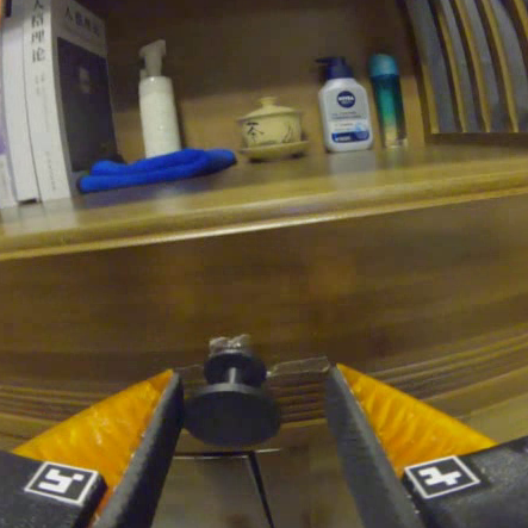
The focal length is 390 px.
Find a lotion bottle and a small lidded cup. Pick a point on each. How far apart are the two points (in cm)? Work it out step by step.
Lotion bottle: at (345, 109), depth ≈ 49.1 cm
Small lidded cup: at (269, 129), depth ≈ 47.1 cm
Gap across the image ≈ 11.2 cm
Depth gap = 49.1 − 47.1 = 2.0 cm
Straight-line distance = √(gap across the image² + depth gap²) = √(11.2² + 2.0²) = 11.4 cm
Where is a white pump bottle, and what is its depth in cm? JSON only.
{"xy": [159, 101], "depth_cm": 47.0}
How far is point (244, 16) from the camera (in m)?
0.505
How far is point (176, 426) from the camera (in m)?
0.115
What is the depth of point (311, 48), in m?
0.521
